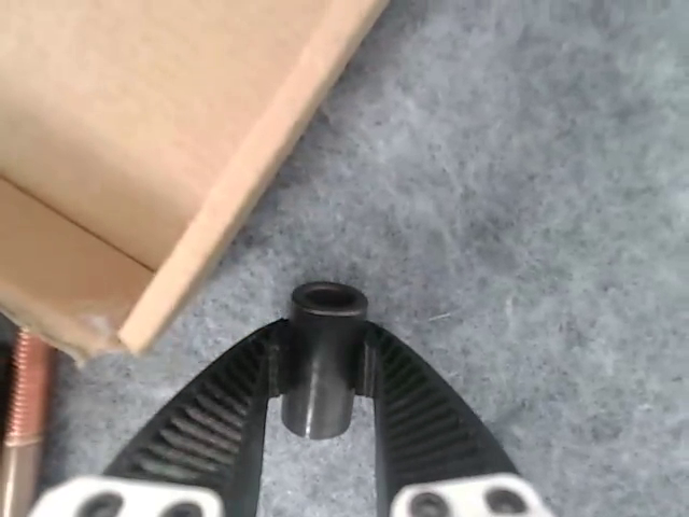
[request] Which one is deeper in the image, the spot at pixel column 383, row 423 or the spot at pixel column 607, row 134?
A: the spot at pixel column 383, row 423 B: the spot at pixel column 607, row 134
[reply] B
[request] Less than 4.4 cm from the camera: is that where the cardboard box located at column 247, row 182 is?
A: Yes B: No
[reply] B
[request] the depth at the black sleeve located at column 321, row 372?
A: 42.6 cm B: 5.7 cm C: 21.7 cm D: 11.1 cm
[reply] D
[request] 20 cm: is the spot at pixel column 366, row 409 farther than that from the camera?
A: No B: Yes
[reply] A
